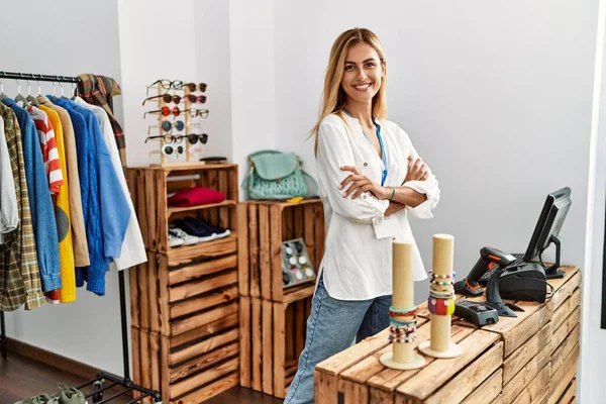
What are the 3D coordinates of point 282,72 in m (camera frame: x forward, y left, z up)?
(3.39, 0.12, 0.75)

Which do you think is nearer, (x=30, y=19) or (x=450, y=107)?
(x=450, y=107)

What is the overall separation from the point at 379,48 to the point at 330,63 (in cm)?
19

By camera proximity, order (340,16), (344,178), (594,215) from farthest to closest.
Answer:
(340,16) > (594,215) > (344,178)

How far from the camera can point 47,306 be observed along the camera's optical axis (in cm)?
366

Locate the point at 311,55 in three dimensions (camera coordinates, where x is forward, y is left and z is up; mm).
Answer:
(3254, -47, 813)

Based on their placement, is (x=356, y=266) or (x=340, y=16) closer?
(x=356, y=266)

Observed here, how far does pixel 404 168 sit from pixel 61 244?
144 cm

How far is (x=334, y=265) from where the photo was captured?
7.11ft

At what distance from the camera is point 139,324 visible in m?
3.01

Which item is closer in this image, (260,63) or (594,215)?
(594,215)

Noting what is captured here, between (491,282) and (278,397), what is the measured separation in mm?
1564

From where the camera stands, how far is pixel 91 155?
2.57 m

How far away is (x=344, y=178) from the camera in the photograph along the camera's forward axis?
209 cm

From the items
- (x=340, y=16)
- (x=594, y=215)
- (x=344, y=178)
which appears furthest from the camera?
(x=340, y=16)

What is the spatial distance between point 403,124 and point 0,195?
73.0 inches

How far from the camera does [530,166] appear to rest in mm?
2641

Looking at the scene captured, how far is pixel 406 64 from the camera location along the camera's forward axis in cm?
294

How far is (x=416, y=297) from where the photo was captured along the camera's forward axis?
116 inches

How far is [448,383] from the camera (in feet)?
4.62

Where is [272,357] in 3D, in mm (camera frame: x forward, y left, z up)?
(3119, 163, -822)

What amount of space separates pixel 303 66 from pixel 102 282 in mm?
1587

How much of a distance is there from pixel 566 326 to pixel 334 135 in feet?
4.09
